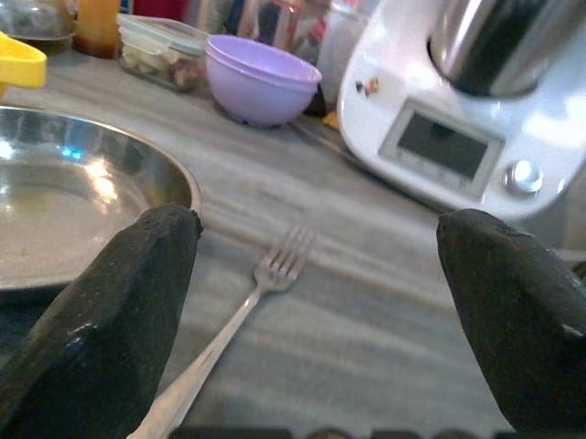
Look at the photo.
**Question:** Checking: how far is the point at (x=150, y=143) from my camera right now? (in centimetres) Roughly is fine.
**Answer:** 23 centimetres

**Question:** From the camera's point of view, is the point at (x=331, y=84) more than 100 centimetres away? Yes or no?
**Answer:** No

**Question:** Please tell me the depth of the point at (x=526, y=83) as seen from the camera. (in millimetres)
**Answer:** 423 millimetres

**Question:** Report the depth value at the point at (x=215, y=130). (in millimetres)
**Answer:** 389 millimetres

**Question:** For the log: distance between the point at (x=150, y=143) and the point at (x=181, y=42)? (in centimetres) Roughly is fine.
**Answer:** 25 centimetres

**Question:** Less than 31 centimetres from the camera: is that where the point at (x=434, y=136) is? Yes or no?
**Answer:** No

